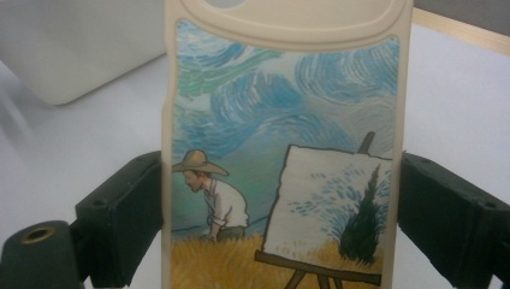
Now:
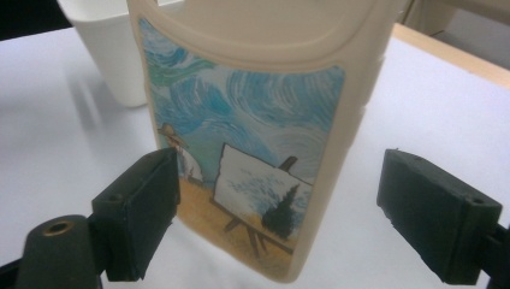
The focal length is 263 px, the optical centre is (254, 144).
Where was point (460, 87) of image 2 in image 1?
hidden
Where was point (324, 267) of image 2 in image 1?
hidden
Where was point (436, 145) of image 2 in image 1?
hidden
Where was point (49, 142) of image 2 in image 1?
out of view
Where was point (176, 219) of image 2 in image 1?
hidden
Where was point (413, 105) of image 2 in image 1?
hidden
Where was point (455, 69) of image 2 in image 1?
hidden
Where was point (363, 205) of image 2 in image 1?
hidden
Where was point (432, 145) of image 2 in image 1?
hidden
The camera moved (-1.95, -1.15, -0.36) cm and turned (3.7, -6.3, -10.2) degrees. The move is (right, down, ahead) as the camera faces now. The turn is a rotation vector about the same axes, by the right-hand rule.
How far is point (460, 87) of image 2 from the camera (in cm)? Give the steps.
In image 1: hidden, so can't triangulate
Depth ≈ 30.8 cm
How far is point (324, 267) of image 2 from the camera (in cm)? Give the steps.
In image 1: hidden, so can't triangulate
Depth ≈ 17.4 cm
